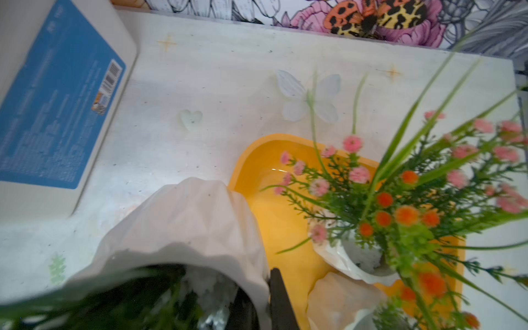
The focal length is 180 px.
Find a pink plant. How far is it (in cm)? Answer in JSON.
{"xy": [457, 178], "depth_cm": 11.7}
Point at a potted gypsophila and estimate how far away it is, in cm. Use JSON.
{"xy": [413, 195], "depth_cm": 12.4}
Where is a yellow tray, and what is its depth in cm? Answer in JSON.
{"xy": [259, 168], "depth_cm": 26.2}
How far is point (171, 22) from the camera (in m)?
0.33
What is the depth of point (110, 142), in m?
0.29
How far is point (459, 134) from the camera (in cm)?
12.5
